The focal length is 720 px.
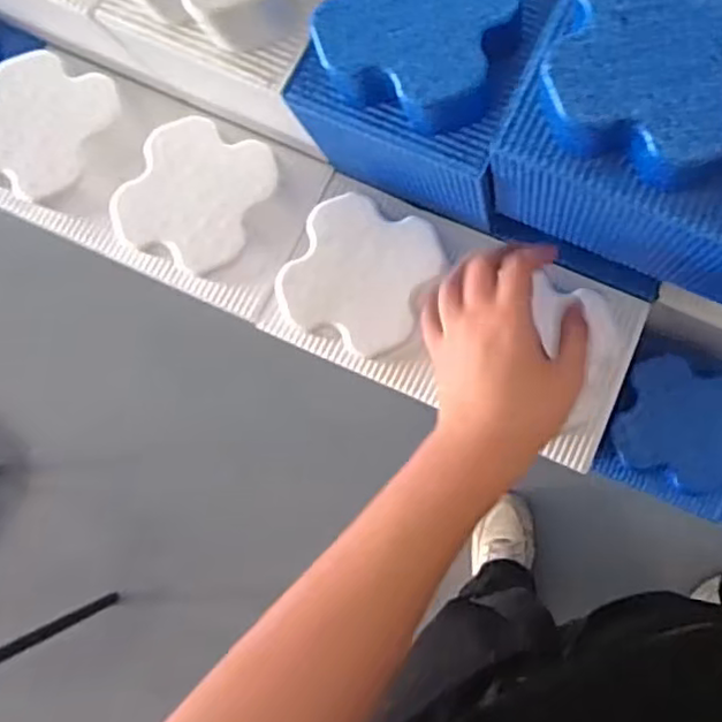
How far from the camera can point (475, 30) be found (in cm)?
41.8

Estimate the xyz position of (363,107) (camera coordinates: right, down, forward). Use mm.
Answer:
(3, -174, 481)

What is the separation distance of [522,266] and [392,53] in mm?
159

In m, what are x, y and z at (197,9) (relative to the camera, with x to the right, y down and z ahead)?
(-0.104, -0.230, 0.470)

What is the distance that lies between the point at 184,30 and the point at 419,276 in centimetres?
24.7

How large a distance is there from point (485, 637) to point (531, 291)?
0.352 metres

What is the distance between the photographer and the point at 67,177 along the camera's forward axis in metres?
0.650

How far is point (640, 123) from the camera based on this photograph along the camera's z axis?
347mm

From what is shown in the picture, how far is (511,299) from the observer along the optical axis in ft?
1.471

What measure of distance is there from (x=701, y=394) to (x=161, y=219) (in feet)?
1.676

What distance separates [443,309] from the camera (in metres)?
0.496

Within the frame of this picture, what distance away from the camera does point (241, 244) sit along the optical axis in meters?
0.614

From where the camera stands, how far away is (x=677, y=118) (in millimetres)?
341

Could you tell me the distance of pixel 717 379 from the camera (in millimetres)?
667

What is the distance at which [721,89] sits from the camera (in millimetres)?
337

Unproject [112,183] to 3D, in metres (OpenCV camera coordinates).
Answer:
(-0.198, -0.155, 0.647)

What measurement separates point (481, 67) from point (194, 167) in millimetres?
285
